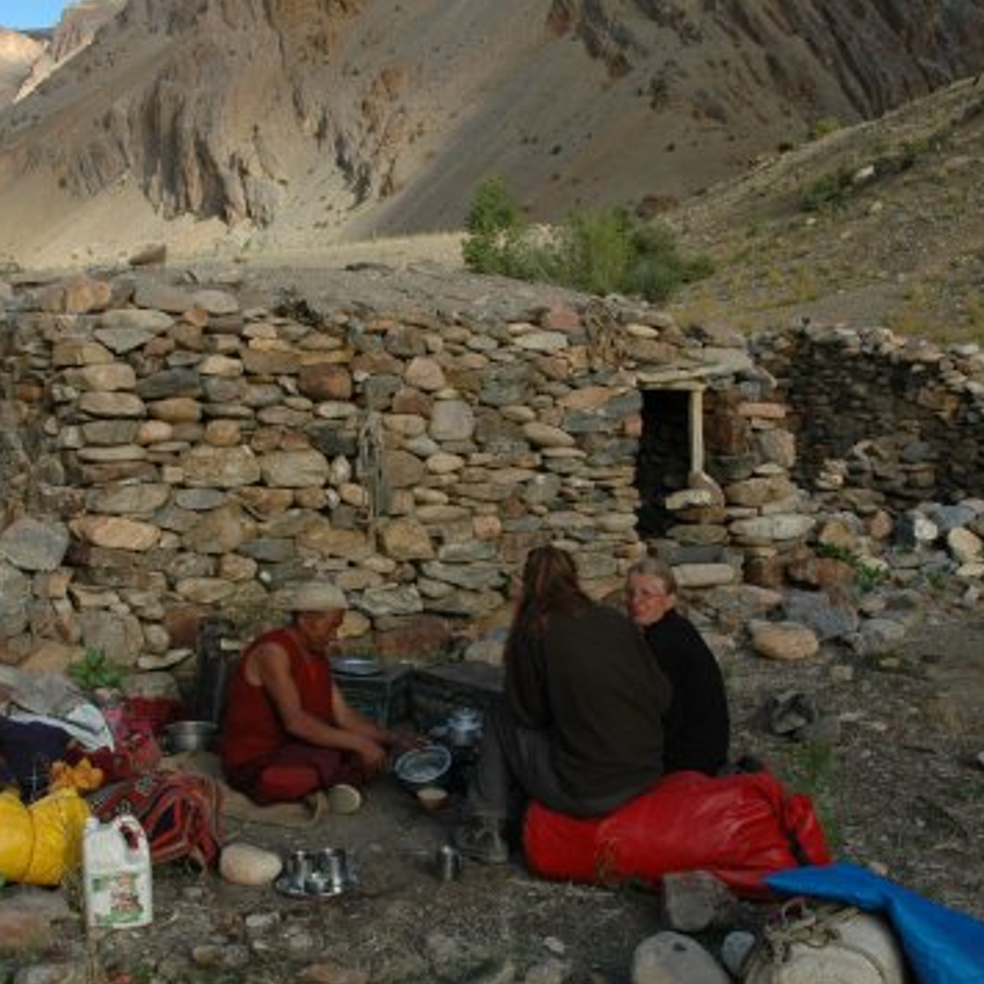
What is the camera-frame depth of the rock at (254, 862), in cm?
431.4
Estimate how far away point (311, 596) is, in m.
5.050
